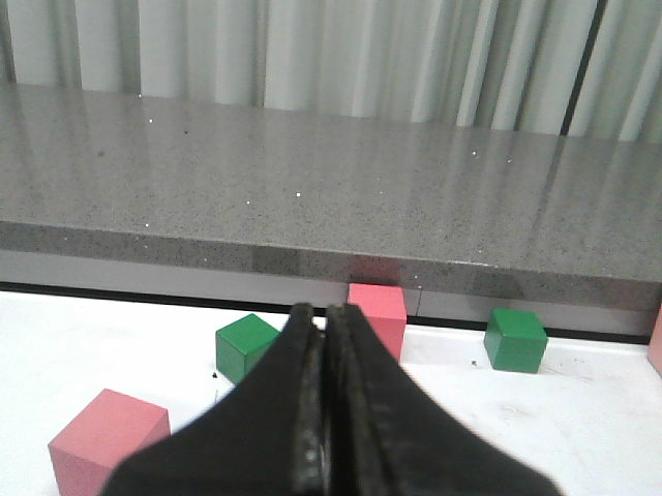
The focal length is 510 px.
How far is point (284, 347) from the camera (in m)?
0.097
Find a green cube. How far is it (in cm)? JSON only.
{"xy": [515, 338], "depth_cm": 53.3}
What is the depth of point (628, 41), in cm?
107.3
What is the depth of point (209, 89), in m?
1.141
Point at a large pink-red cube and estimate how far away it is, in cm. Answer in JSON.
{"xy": [118, 424], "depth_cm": 37.7}
